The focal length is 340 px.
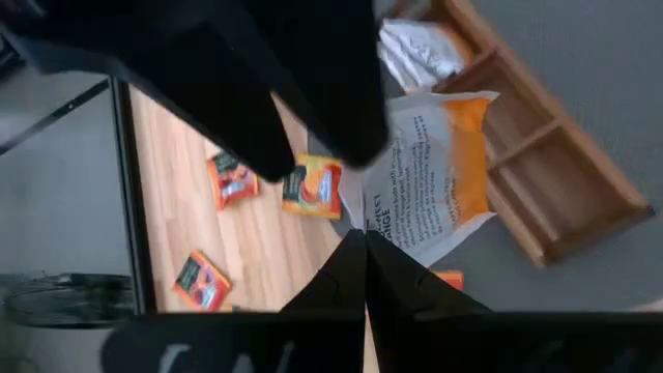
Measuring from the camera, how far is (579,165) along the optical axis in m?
0.265

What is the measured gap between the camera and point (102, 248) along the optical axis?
6.000 feet

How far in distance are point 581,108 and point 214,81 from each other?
304 mm

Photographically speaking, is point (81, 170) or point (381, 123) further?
point (81, 170)

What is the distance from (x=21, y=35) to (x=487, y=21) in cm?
34.5

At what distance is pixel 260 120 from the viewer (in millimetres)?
106

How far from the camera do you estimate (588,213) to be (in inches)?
10.30

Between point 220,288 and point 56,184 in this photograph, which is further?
point 56,184

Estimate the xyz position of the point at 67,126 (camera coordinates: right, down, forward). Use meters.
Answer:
(-1.670, -0.395, 2.081)

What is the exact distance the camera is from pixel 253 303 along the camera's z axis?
15.60 inches

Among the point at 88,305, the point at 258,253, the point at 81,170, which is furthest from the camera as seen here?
the point at 81,170

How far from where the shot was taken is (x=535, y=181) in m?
0.281

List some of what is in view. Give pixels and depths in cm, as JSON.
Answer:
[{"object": "white-and-orange tea sachet", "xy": [430, 171], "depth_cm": 12.2}]

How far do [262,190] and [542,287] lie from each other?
0.987ft

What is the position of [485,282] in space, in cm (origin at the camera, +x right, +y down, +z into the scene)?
(13.4, 8.2, 29.5)

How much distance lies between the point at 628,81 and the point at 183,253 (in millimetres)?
505

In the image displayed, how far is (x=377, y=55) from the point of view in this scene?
65mm

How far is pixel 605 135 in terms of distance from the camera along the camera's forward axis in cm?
27.0
